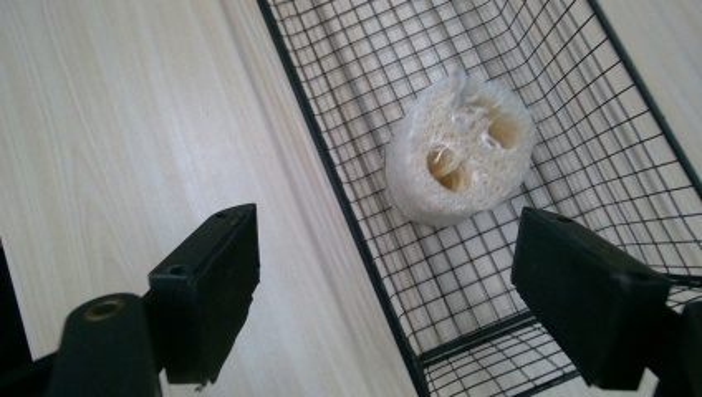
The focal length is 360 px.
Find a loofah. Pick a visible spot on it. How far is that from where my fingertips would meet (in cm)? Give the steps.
Where the fingertips would meet: pixel (378, 226), depth: about 11.2 cm
Loofah: pixel (459, 153), depth: about 15.8 cm
Ahead = object depth - fingertip depth = 15.8 - 11.2 = 4.6 cm
Right of the fingertips: about 3.9 cm
Down from the fingertips: about -2.9 cm
Distance = sqrt(ahead^2 + right^2 + down^2) = sqrt(4.6^2 + 3.9^2 + (-2.9)^2) = 6.7 cm
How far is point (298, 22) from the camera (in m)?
0.26
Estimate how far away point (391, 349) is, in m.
0.23
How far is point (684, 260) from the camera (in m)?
0.22
